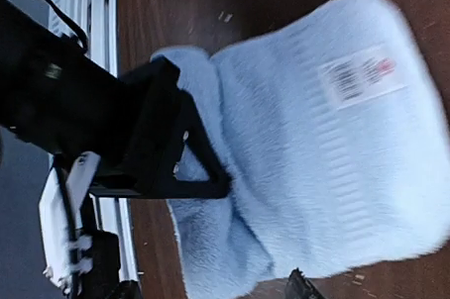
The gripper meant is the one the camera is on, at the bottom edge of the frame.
Please estimate how far the light blue towel at x=321, y=112 lies ahead of the gripper tips along its pointing axis. Tell me briefly.
=> 14.5 cm forward.
the 3d offset from hand to the white tag at x=364, y=75 in hand frame
Use a full sentence.
=> Move the gripper 10.1 cm to the right, 2.9 cm up and 13.9 cm forward.
How far must I translate sideways so my jaws align with the light blue towel at x=321, y=112? Reply in plain English.
=> Roughly 7.5 cm to the right for the light blue towel at x=321, y=112.
